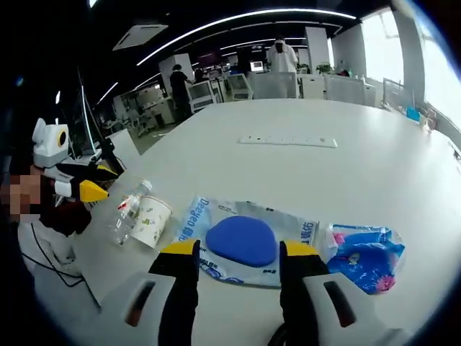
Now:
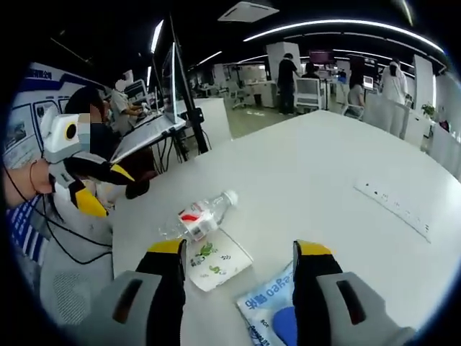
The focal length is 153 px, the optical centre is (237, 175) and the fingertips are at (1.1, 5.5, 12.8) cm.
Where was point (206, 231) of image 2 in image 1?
[136, 210]
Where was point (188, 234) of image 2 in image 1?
[126, 218]
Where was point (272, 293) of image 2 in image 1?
[193, 223]
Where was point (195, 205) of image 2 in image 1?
[124, 197]
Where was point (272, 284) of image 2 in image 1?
[189, 216]
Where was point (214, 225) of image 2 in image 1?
[139, 203]
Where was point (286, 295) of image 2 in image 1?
[206, 222]
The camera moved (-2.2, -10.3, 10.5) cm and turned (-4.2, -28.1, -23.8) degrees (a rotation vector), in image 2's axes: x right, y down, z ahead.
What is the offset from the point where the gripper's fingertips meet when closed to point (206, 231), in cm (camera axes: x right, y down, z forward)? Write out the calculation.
Same point in image 1: (136, 210)
Lens distortion: noticeable, but triangulation still works here
Without the rotation = (136, 210) rotated by (4.2, 28.1, 23.8) degrees = (219, 171)
Parallax in y = 171 - 231 = -60 px
Pixels from centre = 171 - 175 = -4 px
Depth = (focal length * move down - pixels from centre * move ahead) / parallax = (153 * (-10.3) - (-4) * 10.5) / (-60) = (-1575.9 - (-42)) / (-60) = -1533.9 / (-60) = 25.6 cm
Right of the camera ≈ -5.5 cm
Down from the camera ≈ 9.9 cm
Offset = (right, down, depth) - fingertips = (-5.5, 9.9, 25.6) - (1.1, 5.5, 12.8) = (-6.6, 4.4, 12.8) cm
Between the fingers? no
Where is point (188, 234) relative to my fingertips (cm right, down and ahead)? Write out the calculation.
Same point in image 1: (126, 218)
Lens distortion: too large to triangulate
Depth ≈ 23.0 cm
Right of the camera ≈ -8.1 cm
Down from the camera ≈ 9.8 cm
Offset = (right, down, depth) - fingertips = (-8.1, 9.8, 23.0) - (1.1, 5.5, 12.8) = (-9.2, 4.3, 10.2) cm
Between the fingers? no
